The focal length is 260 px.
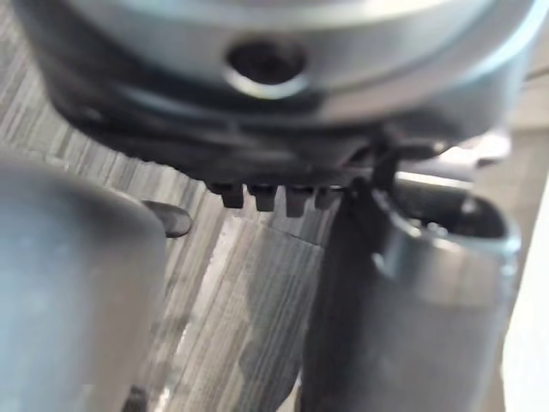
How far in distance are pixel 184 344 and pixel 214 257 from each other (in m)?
0.214

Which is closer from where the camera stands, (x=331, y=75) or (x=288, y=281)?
(x=331, y=75)

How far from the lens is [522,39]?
42 millimetres

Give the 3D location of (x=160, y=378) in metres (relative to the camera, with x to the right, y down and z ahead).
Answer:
(-0.289, 0.370, 0.591)

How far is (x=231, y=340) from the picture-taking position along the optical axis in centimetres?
63.0

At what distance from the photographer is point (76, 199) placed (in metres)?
0.115

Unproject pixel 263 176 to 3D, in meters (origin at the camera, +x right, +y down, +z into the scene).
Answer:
(-0.006, -0.012, 0.075)

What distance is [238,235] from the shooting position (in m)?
0.610

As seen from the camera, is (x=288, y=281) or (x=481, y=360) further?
(x=288, y=281)

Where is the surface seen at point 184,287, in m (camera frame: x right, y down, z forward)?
(-0.234, 0.156, 0.587)

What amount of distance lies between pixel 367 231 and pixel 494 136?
35 mm

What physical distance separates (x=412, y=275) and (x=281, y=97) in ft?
0.134

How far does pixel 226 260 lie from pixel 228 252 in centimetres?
1.9

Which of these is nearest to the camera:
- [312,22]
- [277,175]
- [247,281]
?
[312,22]

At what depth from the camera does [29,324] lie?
9.2 centimetres

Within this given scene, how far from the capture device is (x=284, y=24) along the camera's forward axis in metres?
0.041

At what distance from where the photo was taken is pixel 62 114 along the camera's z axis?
61 mm

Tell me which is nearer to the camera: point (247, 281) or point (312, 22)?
point (312, 22)

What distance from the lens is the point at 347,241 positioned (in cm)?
5.8

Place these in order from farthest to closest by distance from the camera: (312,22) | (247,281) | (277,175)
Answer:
1. (247,281)
2. (277,175)
3. (312,22)

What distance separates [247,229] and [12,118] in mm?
523

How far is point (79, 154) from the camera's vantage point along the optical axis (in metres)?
0.532

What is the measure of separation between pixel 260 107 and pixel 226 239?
575 mm
